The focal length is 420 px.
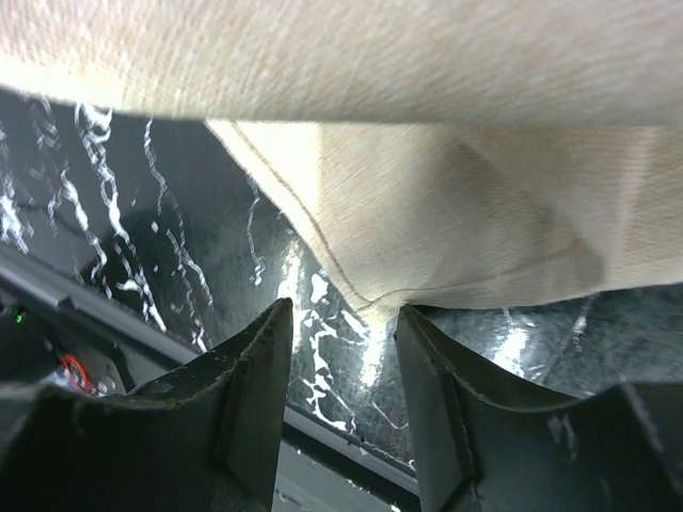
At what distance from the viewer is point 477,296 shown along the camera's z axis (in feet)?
0.43

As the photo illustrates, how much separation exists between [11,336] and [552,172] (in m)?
0.38

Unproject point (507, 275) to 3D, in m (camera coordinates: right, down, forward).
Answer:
(0.048, 0.005, 0.124)

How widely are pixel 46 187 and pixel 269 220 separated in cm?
16.3

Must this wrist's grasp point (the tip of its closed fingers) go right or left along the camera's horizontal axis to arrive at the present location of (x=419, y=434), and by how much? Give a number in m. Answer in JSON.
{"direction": "right", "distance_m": 0.021}

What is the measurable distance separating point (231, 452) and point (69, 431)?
0.138ft

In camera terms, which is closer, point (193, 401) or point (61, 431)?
point (61, 431)

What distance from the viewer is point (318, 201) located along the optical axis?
0.474 ft

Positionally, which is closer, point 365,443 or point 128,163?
point 128,163

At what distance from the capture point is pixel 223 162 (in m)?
0.16

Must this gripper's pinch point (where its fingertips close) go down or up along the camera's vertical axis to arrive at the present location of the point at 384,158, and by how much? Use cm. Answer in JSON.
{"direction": "up", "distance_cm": 5.0}

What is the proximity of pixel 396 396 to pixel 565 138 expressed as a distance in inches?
4.84

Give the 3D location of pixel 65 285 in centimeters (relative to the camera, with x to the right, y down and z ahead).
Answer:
(-20.6, 1.8, 30.5)

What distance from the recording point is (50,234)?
26.7 cm

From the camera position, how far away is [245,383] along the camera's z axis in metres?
0.08

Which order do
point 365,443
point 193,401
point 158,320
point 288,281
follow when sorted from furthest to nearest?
point 158,320 > point 365,443 > point 288,281 > point 193,401

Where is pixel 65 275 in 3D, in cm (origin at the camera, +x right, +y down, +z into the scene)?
(-19.8, 1.1, 29.2)

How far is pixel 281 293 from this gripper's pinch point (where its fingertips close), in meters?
0.04

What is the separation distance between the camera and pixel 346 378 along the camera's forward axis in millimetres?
189

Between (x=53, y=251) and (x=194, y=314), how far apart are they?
130 millimetres

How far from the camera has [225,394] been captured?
74mm

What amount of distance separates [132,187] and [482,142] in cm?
16.1

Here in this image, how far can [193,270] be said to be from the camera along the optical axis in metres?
0.20

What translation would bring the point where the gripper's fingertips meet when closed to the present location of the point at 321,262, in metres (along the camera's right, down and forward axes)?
(-0.007, -0.018, 0.009)

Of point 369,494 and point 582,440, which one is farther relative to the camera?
point 369,494

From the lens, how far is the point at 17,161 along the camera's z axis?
23.8 centimetres

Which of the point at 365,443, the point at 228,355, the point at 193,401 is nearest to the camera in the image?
the point at 193,401
